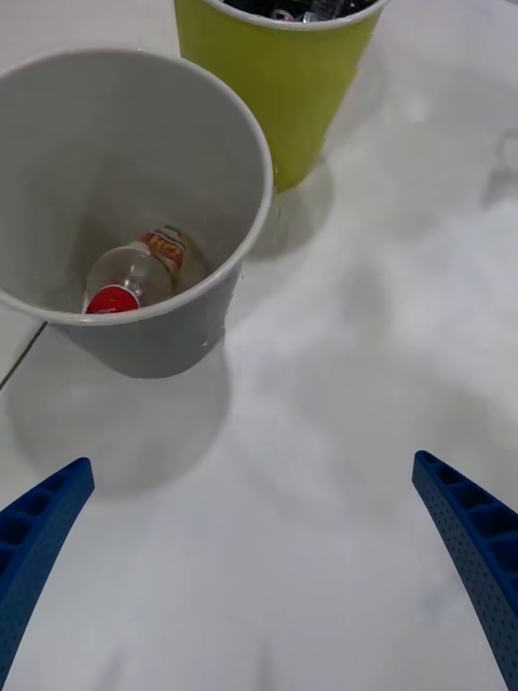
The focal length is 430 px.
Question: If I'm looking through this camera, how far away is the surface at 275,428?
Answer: 44.5 cm.

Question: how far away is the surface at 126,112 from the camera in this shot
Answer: 32.7 cm.

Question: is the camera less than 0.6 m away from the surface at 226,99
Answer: Yes.

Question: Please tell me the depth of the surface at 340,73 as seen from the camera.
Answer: 38.1 cm.

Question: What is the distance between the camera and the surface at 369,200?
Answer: 54.8 cm.

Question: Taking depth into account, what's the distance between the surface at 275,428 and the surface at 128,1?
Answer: 64.9 cm.

